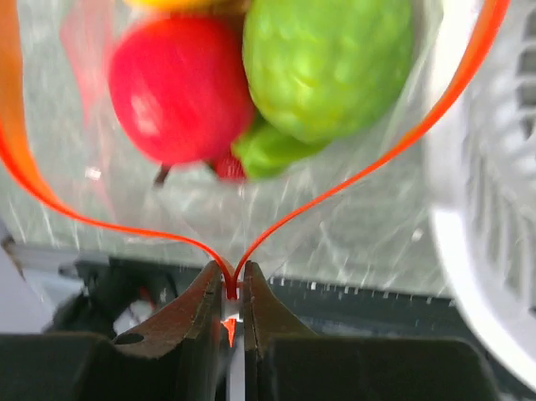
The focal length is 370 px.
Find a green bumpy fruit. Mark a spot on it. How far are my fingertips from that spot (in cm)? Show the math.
Where the fingertips would meet: pixel (233, 270), depth ≈ 14.9 cm
Green bumpy fruit: pixel (328, 61), depth ≈ 16.2 cm
Forward = object depth - fingertip depth = 16.2 - 14.9 = 1.3 cm
Right of the fingertips ≈ 4.1 cm
Down from the fingertips ≈ -9.0 cm
Straight-line distance = sqrt(forward^2 + right^2 + down^2) = sqrt(1.3^2 + 4.1^2 + (-9.0)^2) = 10.0 cm
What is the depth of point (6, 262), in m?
0.715
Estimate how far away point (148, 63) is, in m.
0.179
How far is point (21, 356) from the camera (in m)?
0.033
